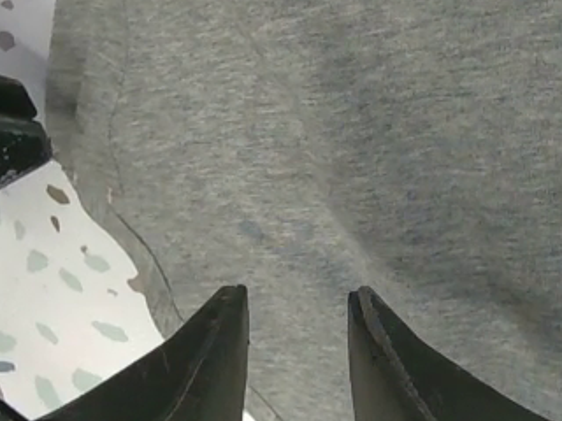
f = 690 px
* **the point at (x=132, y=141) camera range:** 21.4 cm
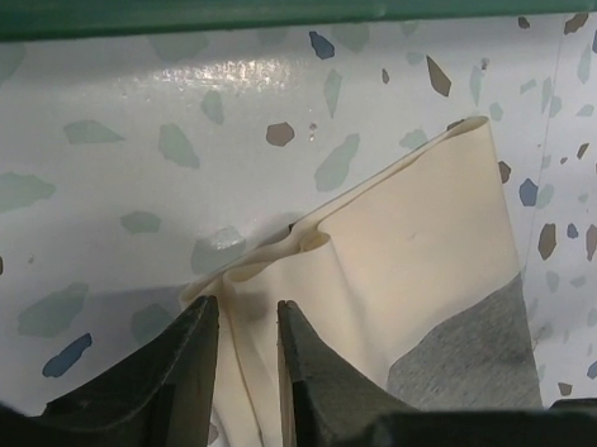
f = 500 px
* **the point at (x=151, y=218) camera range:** 14.4 cm
